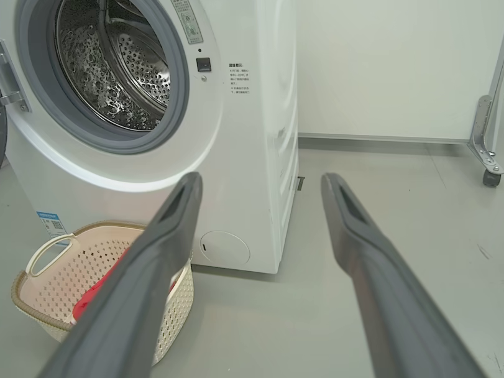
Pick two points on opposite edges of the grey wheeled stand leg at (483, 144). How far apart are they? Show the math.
True size ≈ 28.1 cm
Edges: (477, 105), (490, 187)
Size in the image = √((490 - 477)² + (187 - 105)²) = 83 px
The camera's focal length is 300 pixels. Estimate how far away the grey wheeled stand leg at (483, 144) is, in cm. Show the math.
Distance from the camera = focal length × true size / size in the image = 300 × 28.1 / 83 = 101.6 cm
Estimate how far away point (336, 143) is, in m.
1.32
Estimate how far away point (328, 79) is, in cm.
108.5
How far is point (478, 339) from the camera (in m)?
0.54
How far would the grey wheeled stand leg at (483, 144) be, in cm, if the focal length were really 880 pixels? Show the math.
Distance from the camera = focal length × true size / size in the image = 880 × 28.1 / 83 = 297.9 cm
